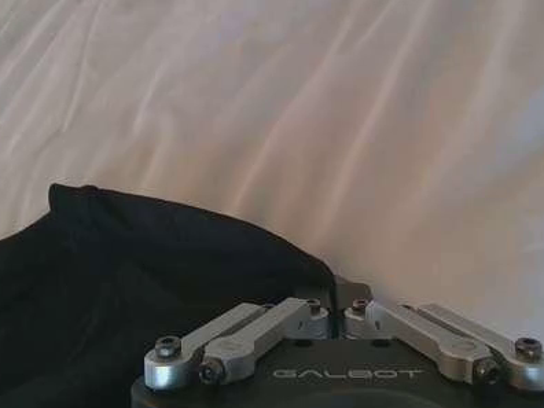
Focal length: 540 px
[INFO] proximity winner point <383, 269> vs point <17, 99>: Point <383, 269>.
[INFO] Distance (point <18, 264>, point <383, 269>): 23 cm.
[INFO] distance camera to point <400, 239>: 21 cm.
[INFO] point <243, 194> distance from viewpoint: 27 cm.
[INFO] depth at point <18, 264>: 33 cm.
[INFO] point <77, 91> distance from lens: 44 cm.
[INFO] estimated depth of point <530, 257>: 18 cm.
